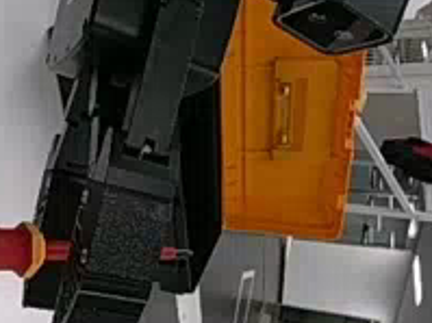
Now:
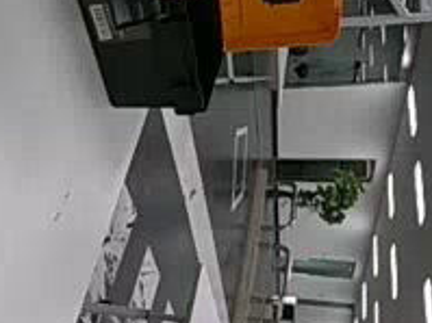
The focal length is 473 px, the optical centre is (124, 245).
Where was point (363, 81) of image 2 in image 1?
[370, 244]
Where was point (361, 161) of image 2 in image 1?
[365, 321]
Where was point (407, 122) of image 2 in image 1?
[412, 290]
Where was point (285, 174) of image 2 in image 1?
[288, 321]
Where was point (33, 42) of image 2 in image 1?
[16, 205]
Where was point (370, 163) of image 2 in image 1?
out of view
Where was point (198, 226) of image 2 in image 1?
out of view
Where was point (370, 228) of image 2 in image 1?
out of view
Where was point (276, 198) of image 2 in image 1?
out of view
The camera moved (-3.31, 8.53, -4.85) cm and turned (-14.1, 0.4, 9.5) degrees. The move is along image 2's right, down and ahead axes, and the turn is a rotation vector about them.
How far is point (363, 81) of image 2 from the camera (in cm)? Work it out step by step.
Same point in image 1: (370, 244)
Lens distortion: small
With the camera's turn undone = (370, 244) rotated by (14.1, -0.4, -9.5) degrees = (363, 83)
Disparity in y = 83 − 81 = 2 px, too small to triangulate
Estimated depth ≈ 792.5 cm
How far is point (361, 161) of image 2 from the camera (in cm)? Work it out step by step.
Same point in image 1: (365, 321)
Lens distortion: small
With the camera's turn undone = (365, 321) rotated by (14.1, -0.4, -9.5) degrees = (361, 164)
Disparity in y = 164 − 161 = 3 px, too small to triangulate
Estimated depth ≈ 850.2 cm
